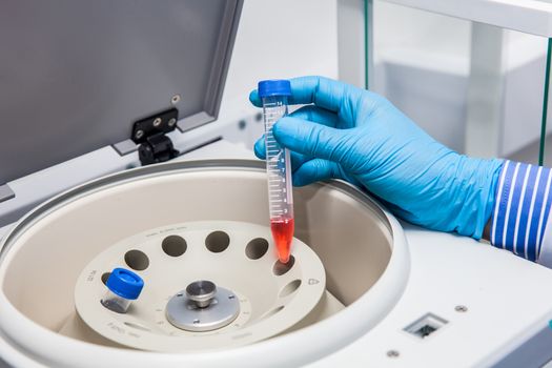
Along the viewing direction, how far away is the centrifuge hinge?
The camera is separated from the centrifuge hinge by 84.7 cm.
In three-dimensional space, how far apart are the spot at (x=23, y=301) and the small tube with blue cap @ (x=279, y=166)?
The straight-line distance between the spot at (x=23, y=301) and the small tube with blue cap @ (x=279, y=166) is 19.3 cm.
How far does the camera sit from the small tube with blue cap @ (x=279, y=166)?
The distance between the lens and the small tube with blue cap @ (x=279, y=166) is 75.7 cm.
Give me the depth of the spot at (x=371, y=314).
The spot at (x=371, y=314) lies at roughly 62.7 cm from the camera.
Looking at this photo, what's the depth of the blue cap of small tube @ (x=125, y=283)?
From where the picture was taken, the blue cap of small tube @ (x=125, y=283) is about 68.9 cm away.
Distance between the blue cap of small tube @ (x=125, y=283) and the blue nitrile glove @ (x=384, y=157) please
Measured in 3D, the distance from the blue cap of small tube @ (x=125, y=283) to the blue nitrile glove @ (x=384, y=157) is 19.0 cm.
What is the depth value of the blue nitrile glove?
Measured from the camera, the blue nitrile glove is 73.1 cm away.
